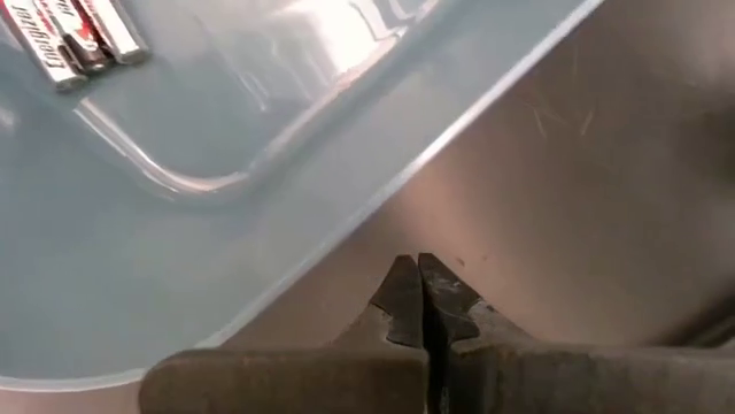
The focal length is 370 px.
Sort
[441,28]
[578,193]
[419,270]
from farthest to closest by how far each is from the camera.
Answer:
[578,193] > [441,28] > [419,270]

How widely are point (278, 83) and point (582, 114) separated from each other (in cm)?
17.5

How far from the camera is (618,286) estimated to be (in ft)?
0.805

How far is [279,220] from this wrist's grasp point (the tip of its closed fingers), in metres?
0.110

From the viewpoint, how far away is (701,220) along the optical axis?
24.8 cm

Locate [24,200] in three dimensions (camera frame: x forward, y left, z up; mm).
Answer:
(178, 168, 4)

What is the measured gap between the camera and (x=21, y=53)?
0.549ft

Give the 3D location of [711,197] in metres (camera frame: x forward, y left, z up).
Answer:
(0.246, -0.227, 0.008)

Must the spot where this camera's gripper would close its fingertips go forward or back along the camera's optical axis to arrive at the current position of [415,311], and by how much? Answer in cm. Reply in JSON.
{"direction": "back", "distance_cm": 3.5}

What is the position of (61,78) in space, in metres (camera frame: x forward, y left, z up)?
(0.171, 0.144, 0.060)

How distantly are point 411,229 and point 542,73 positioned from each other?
0.381 feet

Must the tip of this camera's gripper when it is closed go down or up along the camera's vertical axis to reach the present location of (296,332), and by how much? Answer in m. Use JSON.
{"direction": "down", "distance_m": 0.053}

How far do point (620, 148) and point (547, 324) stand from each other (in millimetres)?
120

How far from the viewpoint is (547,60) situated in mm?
210

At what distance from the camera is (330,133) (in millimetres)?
197

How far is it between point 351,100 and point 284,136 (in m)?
0.040

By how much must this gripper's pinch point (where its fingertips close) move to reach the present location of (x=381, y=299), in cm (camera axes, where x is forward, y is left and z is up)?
(-3.3, 0.9, 0.0)

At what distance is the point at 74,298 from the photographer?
0.190 metres

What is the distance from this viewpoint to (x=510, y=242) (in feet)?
0.744

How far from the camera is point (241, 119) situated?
0.188 meters

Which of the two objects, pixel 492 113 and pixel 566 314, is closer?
pixel 492 113

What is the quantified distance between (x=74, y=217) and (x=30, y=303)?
0.050 m

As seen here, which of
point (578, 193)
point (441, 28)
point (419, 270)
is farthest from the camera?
point (578, 193)

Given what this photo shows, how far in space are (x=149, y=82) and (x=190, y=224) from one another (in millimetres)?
72

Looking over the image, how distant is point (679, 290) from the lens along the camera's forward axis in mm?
254

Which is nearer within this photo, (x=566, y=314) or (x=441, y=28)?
(x=441, y=28)
